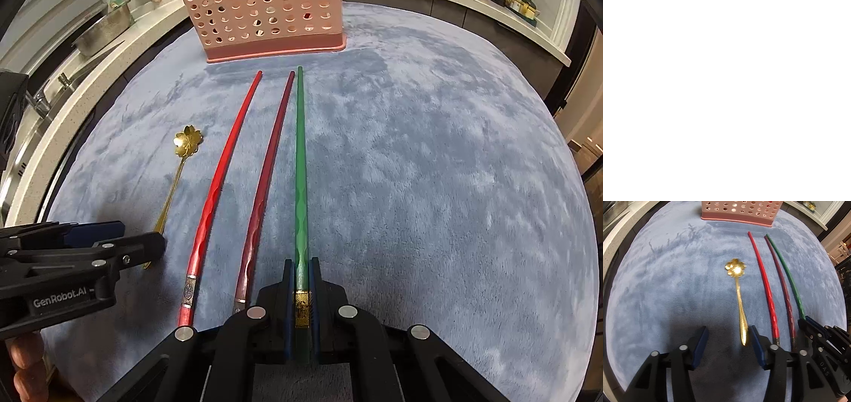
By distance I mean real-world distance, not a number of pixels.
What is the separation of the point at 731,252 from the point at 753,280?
0.06 meters

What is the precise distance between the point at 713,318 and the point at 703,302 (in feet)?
0.08

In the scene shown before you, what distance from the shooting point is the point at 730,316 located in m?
0.13

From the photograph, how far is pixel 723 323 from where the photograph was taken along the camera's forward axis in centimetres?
12.4

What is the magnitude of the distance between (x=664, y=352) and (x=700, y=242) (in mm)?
181

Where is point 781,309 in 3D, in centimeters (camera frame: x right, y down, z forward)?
(8.1, 1.2, 13.9)

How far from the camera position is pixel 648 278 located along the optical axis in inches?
4.88

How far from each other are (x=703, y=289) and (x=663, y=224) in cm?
22.1

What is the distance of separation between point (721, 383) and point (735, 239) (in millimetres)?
229

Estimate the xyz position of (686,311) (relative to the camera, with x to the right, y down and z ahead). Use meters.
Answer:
(-0.051, 0.012, 0.121)

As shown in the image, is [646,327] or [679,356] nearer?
[679,356]

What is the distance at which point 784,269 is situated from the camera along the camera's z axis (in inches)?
6.23

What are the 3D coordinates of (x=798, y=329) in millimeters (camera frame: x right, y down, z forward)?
(115, 46, 133)

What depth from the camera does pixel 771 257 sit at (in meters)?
0.16

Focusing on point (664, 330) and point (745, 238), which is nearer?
point (664, 330)

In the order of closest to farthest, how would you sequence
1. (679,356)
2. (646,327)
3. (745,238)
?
(679,356) → (646,327) → (745,238)

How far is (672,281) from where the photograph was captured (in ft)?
0.42

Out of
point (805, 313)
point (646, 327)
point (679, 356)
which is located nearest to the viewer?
point (679, 356)

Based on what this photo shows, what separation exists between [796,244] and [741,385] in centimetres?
31.5

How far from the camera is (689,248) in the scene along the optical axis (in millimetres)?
148

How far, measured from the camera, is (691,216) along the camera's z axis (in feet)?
0.59

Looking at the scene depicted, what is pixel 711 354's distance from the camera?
11.2 centimetres

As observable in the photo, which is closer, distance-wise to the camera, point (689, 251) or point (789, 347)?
point (789, 347)
